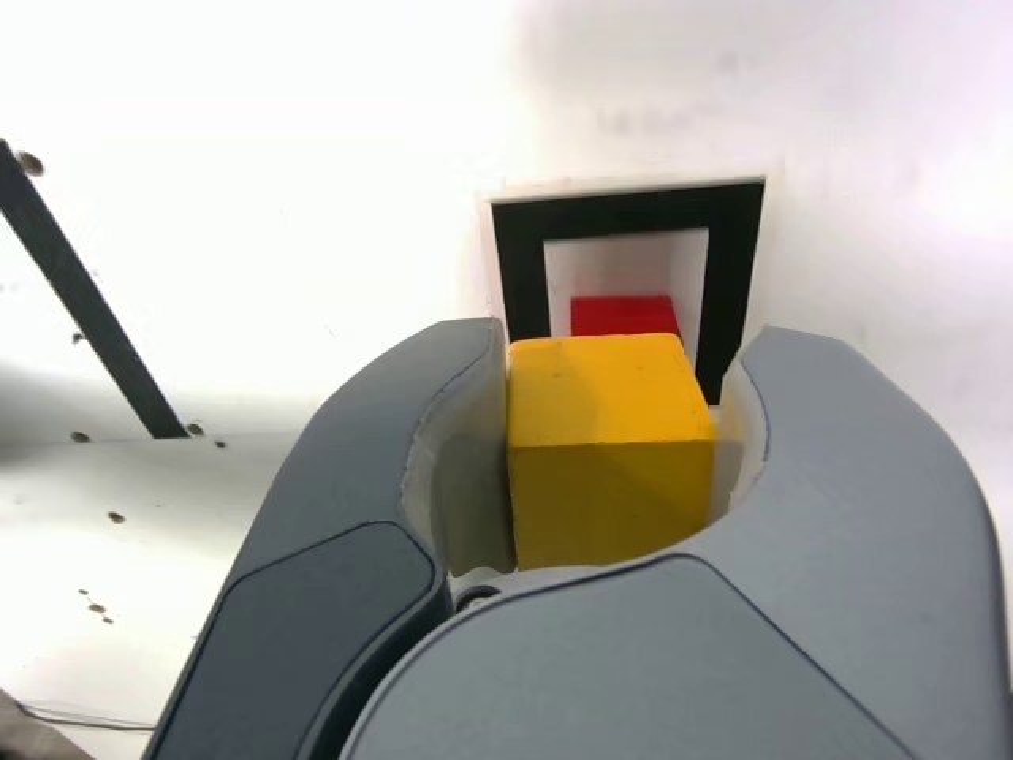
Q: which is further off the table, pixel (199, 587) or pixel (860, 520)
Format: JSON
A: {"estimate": "pixel (860, 520)"}
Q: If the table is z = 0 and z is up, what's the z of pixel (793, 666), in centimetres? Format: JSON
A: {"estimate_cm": 18.9}
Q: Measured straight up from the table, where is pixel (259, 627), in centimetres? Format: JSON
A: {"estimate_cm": 18.3}
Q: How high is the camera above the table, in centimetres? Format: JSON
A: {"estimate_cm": 21.6}
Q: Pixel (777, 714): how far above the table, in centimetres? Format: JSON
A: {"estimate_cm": 19.3}
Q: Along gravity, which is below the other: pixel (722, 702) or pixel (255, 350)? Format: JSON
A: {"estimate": "pixel (255, 350)"}
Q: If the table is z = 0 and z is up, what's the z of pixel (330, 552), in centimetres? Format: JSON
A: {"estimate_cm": 17.4}
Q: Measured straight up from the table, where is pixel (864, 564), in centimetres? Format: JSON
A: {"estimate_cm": 17.9}
